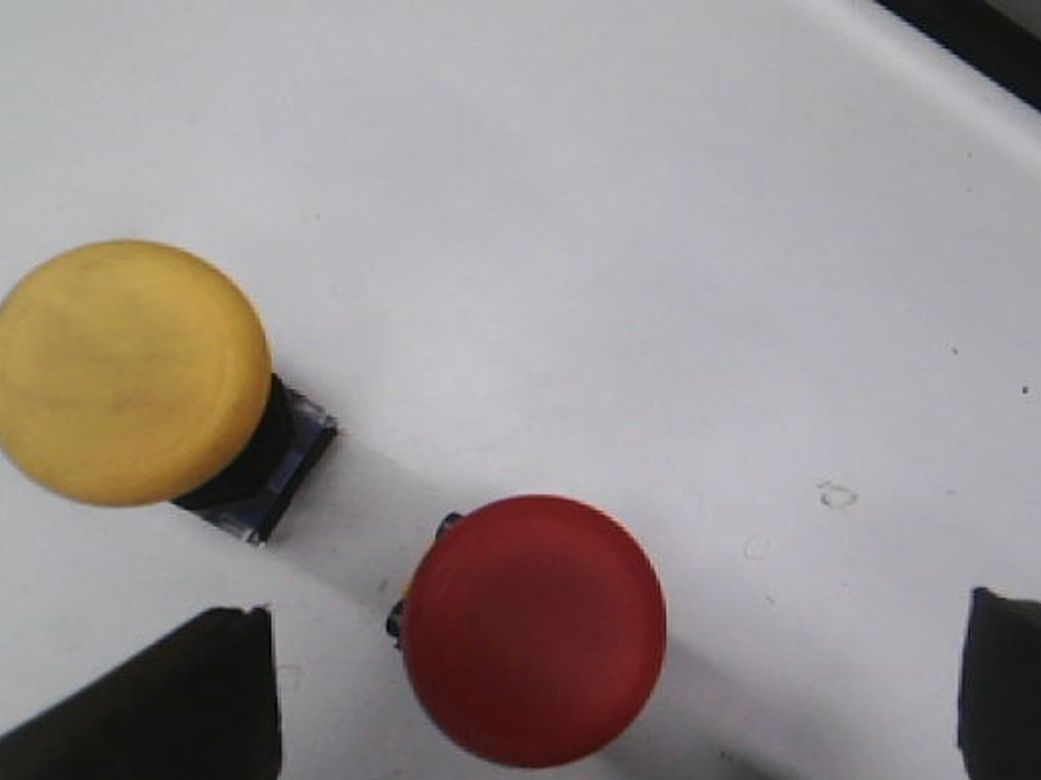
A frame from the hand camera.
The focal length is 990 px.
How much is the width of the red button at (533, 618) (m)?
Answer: That'd be about 0.038 m.
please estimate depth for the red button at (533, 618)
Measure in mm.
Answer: It's 144 mm away.
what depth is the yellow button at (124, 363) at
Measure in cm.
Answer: That's 14.0 cm.
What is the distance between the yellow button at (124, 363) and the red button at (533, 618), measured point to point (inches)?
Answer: I'd say 2.7 in.
